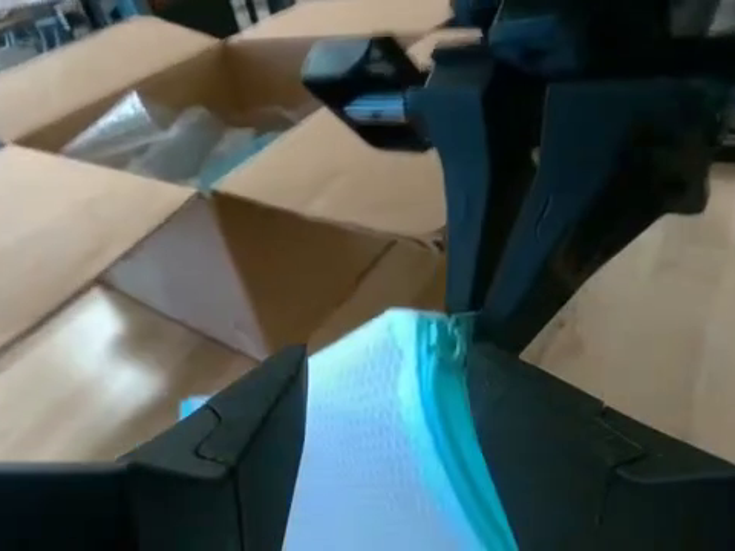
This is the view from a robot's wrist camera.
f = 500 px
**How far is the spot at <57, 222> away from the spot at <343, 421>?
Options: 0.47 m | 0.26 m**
0.26 m

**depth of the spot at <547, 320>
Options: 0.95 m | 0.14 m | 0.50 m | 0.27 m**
0.14 m

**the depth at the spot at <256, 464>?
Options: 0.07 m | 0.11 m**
0.07 m

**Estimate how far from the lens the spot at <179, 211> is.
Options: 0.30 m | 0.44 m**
0.30 m

